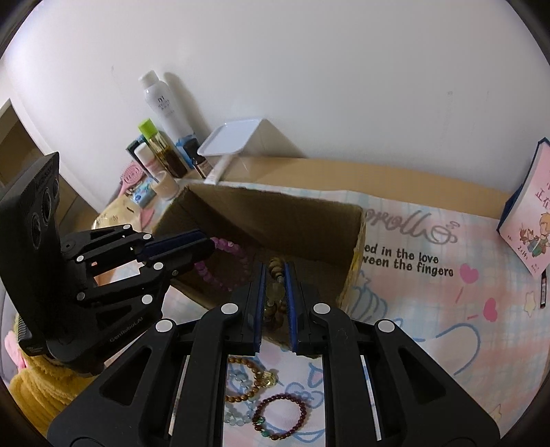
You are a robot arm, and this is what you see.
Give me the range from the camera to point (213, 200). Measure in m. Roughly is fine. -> 0.21 meters
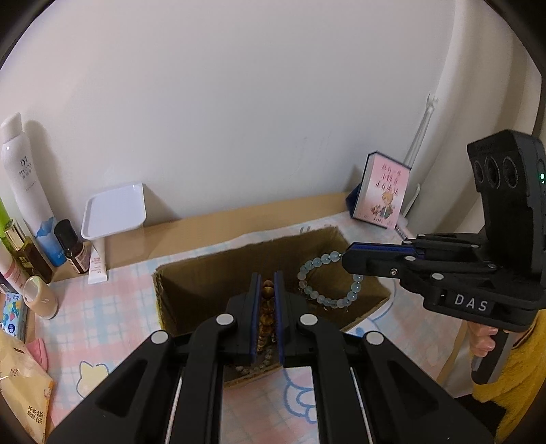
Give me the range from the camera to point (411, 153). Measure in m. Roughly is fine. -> 0.58 meters
